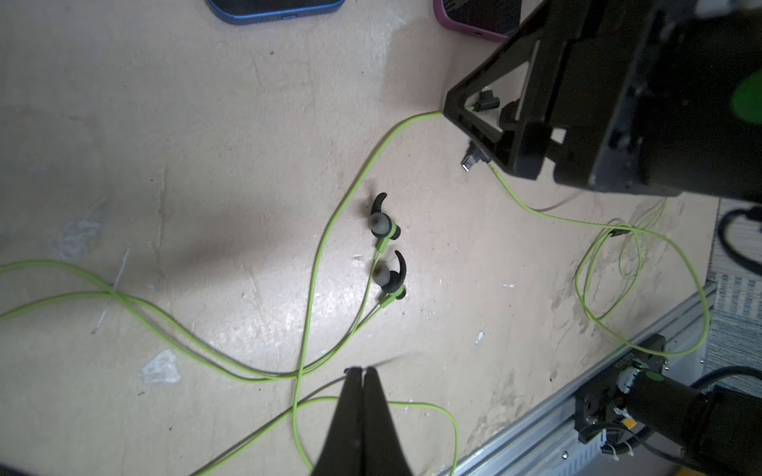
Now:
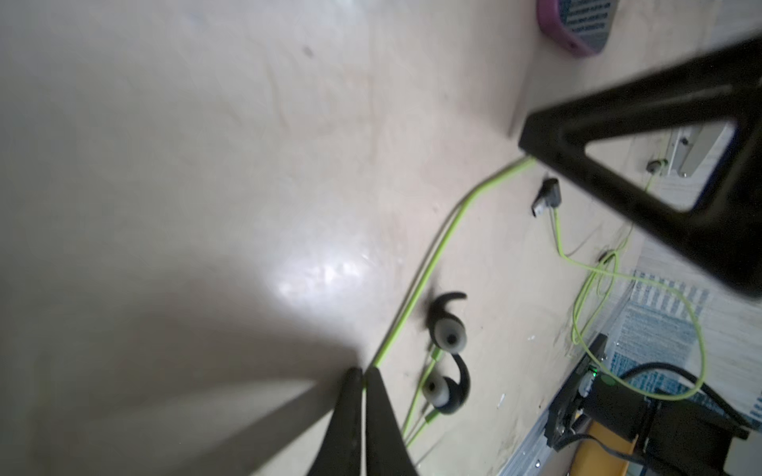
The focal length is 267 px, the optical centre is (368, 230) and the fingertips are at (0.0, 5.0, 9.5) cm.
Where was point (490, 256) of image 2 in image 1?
[428, 186]
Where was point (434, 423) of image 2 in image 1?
[387, 307]
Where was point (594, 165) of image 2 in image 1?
[475, 119]
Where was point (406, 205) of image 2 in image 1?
[341, 136]
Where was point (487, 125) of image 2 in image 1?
[403, 89]
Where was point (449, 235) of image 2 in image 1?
[376, 156]
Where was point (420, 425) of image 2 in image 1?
[375, 311]
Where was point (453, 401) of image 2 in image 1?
[392, 281]
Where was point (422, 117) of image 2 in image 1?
[346, 83]
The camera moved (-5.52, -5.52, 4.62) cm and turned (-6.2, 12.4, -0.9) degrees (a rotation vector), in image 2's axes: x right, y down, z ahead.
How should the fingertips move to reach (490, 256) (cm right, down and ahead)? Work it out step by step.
In image 1: (428, 186)
Lens distortion: small
With the camera's turn undone = (428, 186) rotated by (6.2, -12.4, 0.9) degrees = (371, 158)
Shift in x = 371 - 490 = -119 px
Pixels from centre = 371 - 368 = 3 px
Depth = (focal length × move right - pixels from centre × move ahead) / shift = (267 × (-5.52) - 3 × 4.62) / (-119) = (-1473.84 - 13.86) / (-119) = -1487.7 / (-119) = 12.5 cm
Right of the camera = (x - centre x) × depth / focal length = (490 - 368) × 12.5 / 267 = 5.7 cm
Down from the camera = (y - centre y) × depth / focal length = (256 - 230) × 12.5 / 267 = 1.2 cm
Offset = (right, down, depth) - fingertips = (5.7, 1.2, 12.5) - (0.0, 5.0, 9.5) = (5.7, -3.8, 3.0) cm
Would the fingertips close on that exact spot? no
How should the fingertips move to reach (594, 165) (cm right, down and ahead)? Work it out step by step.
In image 1: (475, 119)
Lens distortion: small
With the camera's turn undone = (475, 119) rotated by (6.2, -12.4, 0.9) degrees = (418, 93)
Shift in x = 418 - 594 = -176 px
Pixels from centre = 418 - 368 = 50 px
Depth = (focal length × move right - pixels from centre × move ahead) / shift = (267 × (-5.52) - 50 × 4.62) / (-176) = (-1473.84 - 231) / (-176) = -1704.84 / (-176) = 9.7 cm
Right of the camera ≈ 8.2 cm
Down from the camera ≈ -2.2 cm
Offset = (right, down, depth) - fingertips = (8.2, -2.2, 9.7) - (0.0, 5.0, 9.5) = (8.2, -7.2, 0.2) cm
Would the fingertips close on that exact spot? no
